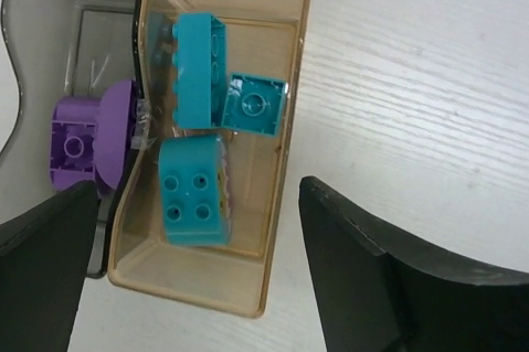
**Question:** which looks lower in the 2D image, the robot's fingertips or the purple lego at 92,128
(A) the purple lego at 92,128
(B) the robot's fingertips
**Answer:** B

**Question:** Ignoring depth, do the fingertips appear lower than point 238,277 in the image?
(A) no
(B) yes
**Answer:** A

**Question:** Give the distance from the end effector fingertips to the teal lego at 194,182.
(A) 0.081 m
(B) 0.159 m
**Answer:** A

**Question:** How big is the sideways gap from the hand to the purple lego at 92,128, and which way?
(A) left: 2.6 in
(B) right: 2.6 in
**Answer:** A

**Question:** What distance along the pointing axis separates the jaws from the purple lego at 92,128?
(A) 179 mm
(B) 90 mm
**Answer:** B

